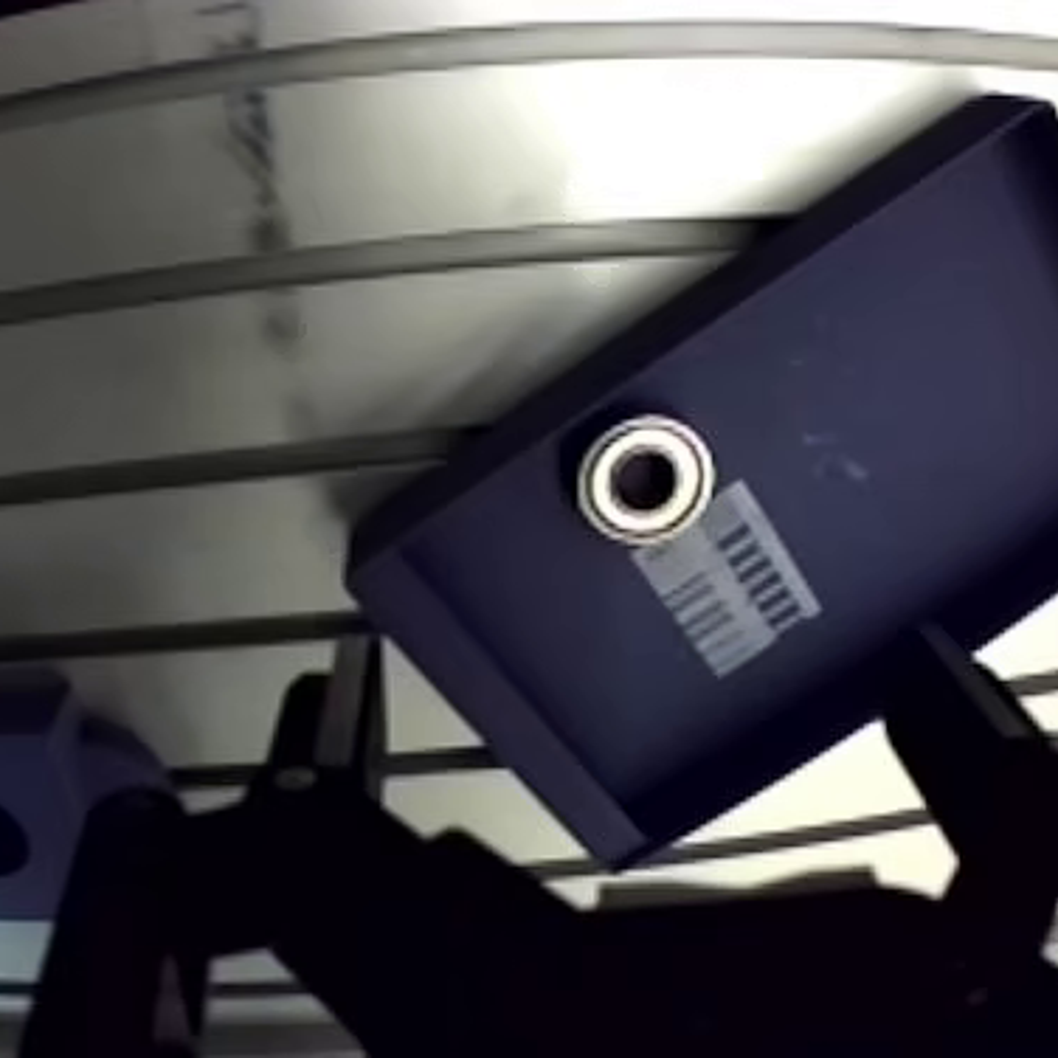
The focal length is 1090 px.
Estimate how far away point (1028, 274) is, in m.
0.26
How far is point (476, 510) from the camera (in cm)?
27.9
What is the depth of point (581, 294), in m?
0.26
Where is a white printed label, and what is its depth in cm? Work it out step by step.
Location: (724, 578)
Opposite edges: (672, 618), (784, 543)
Span in the image = sqrt((784 - 672)^2 + (618 - 543)^2) = 135 px
Real span ≈ 3.7 cm
Distance from the camera = focal length * real span / span in the image = 1090 * 3.7 / 135 = 29.9 cm
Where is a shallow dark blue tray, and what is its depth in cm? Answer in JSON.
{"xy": [910, 372], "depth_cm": 26.8}
